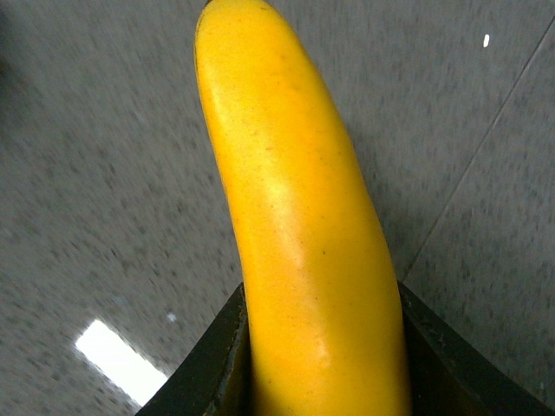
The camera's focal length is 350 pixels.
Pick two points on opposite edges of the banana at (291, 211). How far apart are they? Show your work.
Real size ≈ 3.2 cm
Edge pixels: (231, 222), (369, 197)
Size in pixels = √((369 − 231)² + (222 − 197)²) = 140 px
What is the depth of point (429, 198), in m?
0.16
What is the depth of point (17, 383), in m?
0.14
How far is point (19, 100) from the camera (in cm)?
19.6
